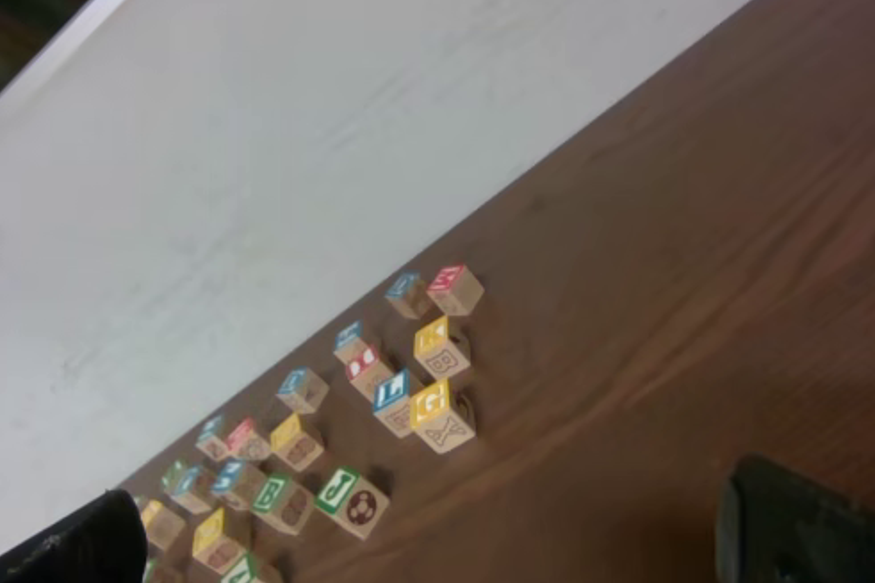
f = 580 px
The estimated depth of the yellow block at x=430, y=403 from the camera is 0.362 meters.
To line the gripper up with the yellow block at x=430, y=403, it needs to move 0.008 meters right.
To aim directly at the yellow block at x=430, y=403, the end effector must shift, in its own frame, down.
